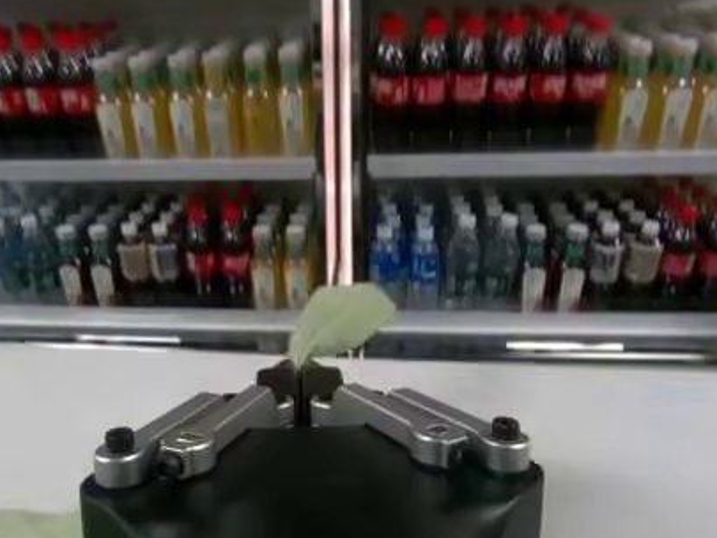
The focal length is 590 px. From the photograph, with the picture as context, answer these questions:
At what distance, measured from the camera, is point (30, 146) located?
116.8 centimetres

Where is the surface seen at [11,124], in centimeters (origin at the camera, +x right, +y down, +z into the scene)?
(-70.9, -29.4, 114.9)

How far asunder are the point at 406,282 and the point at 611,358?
1.410 ft

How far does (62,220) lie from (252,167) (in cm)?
51.0

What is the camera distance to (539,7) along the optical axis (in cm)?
131.0

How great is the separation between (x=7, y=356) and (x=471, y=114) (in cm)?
94.1

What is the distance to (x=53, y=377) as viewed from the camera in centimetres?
36.5

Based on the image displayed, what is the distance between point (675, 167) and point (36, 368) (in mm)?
1124

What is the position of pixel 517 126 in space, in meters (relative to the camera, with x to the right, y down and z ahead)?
(0.299, -0.270, 1.148)

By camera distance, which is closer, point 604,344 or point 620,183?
point 604,344

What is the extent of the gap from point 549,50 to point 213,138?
644 millimetres

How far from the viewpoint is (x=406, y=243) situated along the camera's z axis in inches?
49.11

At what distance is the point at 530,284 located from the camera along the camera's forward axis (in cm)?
122.3

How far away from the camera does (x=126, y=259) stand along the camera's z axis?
1.23 metres

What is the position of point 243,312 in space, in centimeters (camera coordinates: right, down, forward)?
(-24.7, 9.3, 123.4)

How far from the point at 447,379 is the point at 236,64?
3.137 ft

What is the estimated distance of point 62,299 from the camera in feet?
4.23

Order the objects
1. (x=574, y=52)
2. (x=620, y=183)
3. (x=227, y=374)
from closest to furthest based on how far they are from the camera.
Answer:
(x=227, y=374) < (x=574, y=52) < (x=620, y=183)

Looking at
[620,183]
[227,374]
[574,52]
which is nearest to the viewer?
[227,374]

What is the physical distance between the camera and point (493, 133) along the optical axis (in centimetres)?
115.2

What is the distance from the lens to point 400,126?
3.771ft

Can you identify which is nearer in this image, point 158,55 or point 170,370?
point 170,370
